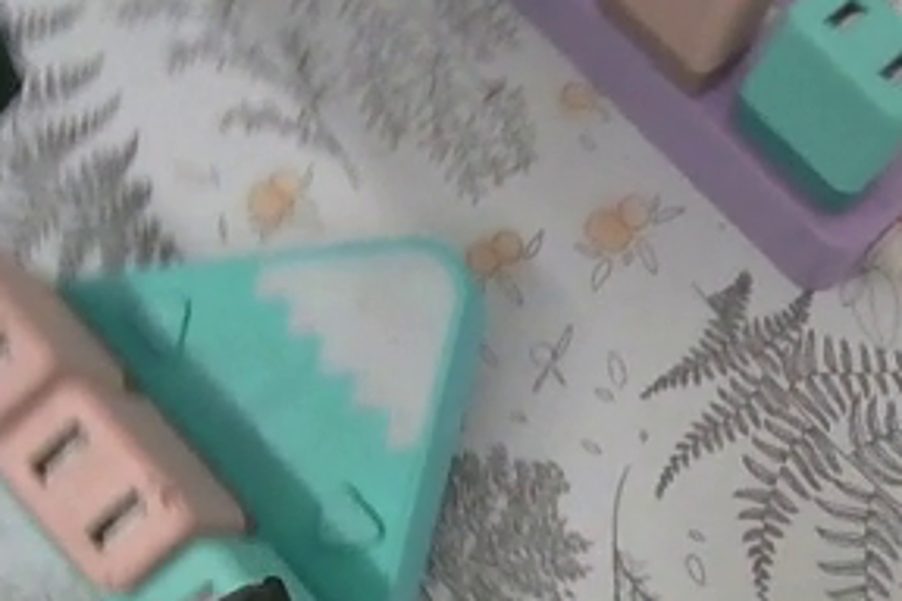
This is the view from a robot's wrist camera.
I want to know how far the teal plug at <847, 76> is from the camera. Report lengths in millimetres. 287 millimetres
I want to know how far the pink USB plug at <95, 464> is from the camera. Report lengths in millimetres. 240 millimetres
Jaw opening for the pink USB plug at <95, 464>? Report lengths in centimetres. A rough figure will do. 4 centimetres
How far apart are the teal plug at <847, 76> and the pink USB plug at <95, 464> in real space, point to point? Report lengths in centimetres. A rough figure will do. 19 centimetres
